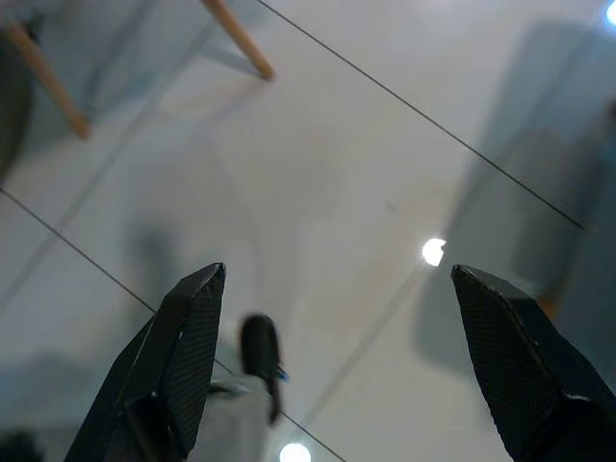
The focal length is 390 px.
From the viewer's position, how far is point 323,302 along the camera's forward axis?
706 millimetres

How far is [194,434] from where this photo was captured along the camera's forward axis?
8.3 centimetres

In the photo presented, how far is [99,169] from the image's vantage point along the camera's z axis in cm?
81.6

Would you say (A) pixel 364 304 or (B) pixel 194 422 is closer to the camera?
(B) pixel 194 422

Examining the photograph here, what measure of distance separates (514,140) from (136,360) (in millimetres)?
779

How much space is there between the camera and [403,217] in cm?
70.6

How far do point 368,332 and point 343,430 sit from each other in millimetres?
176

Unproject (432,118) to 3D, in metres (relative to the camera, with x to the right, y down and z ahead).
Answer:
(0.228, -0.195, 0.720)

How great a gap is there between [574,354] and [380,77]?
0.730 metres

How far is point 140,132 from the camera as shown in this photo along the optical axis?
2.663 ft

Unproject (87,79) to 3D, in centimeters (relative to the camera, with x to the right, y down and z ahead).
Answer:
(-47.8, -31.4, 84.5)

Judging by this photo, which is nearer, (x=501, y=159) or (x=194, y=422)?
(x=194, y=422)

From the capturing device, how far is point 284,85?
754mm

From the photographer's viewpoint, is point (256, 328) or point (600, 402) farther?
point (256, 328)

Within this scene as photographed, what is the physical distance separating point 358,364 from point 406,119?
0.450 m

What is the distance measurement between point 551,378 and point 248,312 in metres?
0.681

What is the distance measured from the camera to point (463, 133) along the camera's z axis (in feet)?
2.342

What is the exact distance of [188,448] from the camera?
0.257 feet

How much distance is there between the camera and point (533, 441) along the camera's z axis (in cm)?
7.3

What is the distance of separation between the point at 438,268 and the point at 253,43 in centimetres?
52.7

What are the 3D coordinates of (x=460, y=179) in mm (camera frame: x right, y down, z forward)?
(274, -82, 707)
